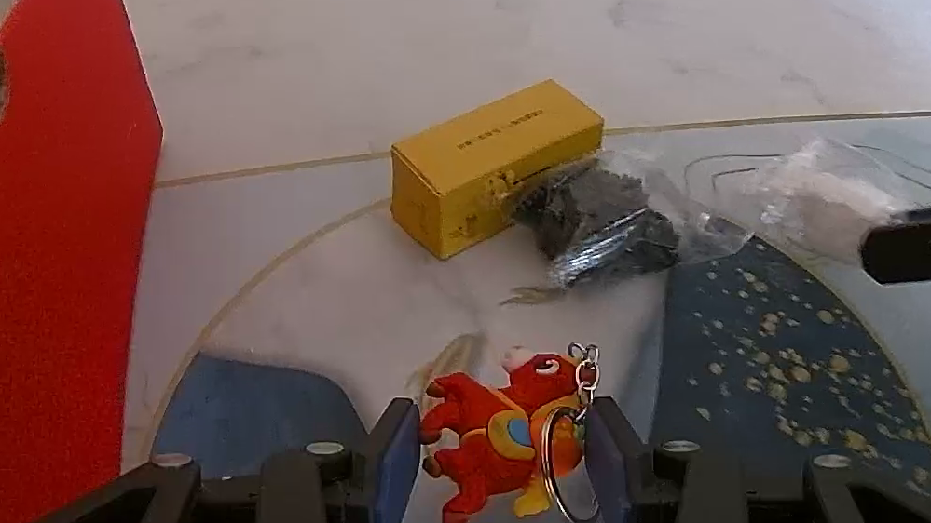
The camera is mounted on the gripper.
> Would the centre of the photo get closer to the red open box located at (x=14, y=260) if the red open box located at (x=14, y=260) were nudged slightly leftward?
no
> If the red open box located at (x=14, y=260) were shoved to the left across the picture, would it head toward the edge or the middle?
the edge
